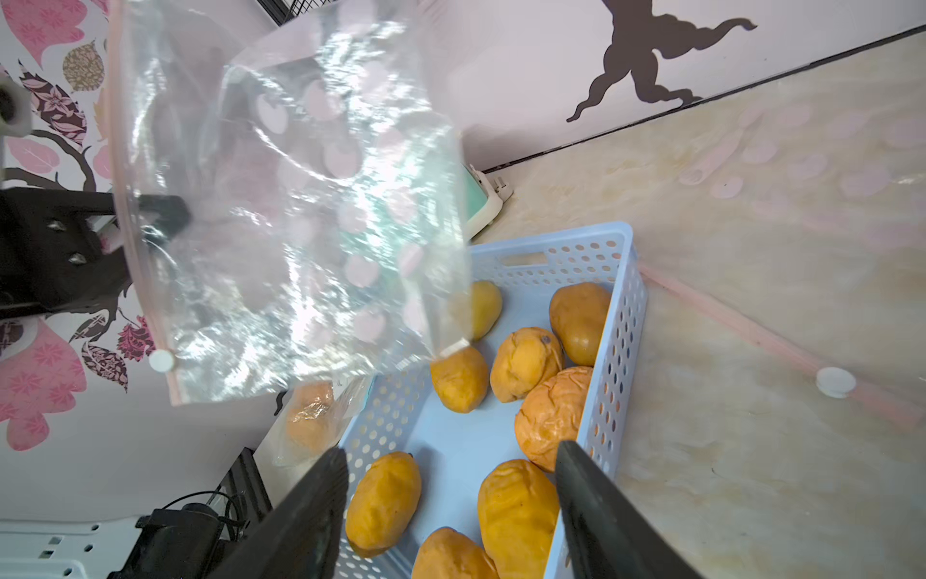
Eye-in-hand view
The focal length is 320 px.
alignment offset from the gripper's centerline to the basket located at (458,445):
0.5 cm right, then 22.0 cm down.
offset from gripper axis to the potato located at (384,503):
6.5 cm left, then 22.5 cm down.
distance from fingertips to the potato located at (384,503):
26.5 cm.
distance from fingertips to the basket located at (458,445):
28.3 cm.
